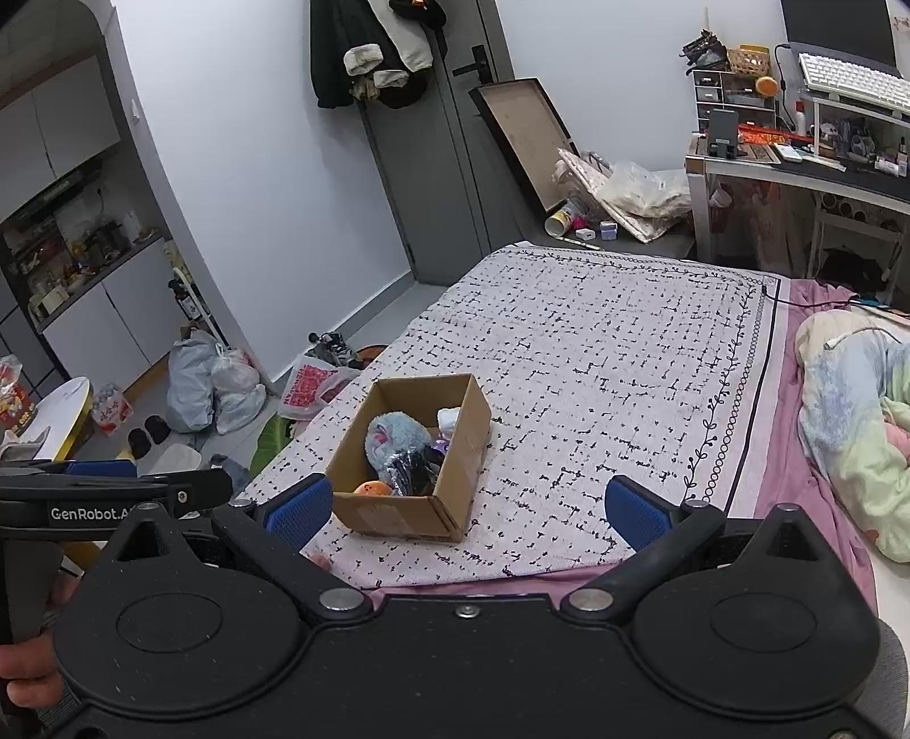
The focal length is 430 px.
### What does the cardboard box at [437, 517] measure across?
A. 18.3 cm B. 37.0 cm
A

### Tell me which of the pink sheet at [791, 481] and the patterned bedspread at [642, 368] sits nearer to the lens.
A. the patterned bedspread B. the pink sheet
B

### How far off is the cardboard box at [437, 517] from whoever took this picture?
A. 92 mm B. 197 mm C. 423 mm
C

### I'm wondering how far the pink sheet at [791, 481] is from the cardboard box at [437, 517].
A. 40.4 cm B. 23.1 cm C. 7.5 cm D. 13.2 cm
A

